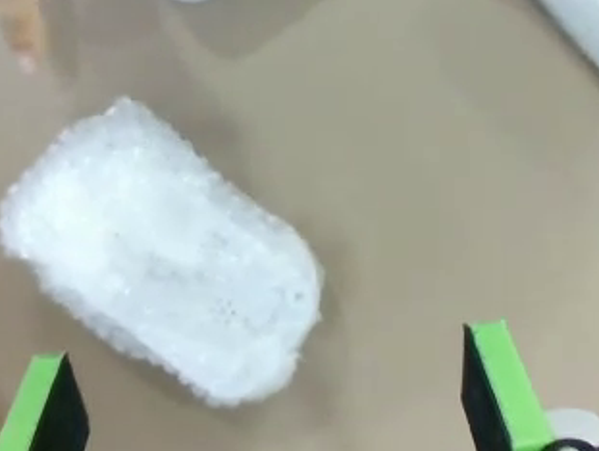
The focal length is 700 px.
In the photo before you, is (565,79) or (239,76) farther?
(565,79)

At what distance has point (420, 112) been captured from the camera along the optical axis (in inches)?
15.26

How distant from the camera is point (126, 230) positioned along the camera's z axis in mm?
298

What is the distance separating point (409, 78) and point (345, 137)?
0.05 m

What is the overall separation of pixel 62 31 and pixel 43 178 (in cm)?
10.8

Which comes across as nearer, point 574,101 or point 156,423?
point 156,423

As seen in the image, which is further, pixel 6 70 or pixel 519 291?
pixel 519 291

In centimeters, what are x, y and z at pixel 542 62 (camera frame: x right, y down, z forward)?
(14.8, -9.6, 39.9)

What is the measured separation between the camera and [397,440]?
38.9 cm

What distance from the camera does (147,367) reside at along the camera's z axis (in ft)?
1.20

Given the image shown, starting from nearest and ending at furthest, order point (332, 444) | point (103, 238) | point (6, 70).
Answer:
point (103, 238)
point (6, 70)
point (332, 444)

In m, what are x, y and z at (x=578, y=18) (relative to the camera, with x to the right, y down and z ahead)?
(0.163, -0.116, 0.371)

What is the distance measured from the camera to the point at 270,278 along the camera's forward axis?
12.56 inches

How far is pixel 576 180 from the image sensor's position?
1.323 feet

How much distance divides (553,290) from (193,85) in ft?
0.79

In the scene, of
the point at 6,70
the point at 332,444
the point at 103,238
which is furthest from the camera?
the point at 332,444

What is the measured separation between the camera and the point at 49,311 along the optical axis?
0.36m

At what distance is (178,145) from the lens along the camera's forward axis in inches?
12.19

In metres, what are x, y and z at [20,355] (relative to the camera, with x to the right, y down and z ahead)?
(-0.150, 0.073, 0.356)

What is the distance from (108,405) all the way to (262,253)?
5.12 inches

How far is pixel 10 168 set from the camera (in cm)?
35.5

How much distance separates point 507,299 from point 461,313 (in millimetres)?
30

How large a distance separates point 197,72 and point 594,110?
0.24 meters
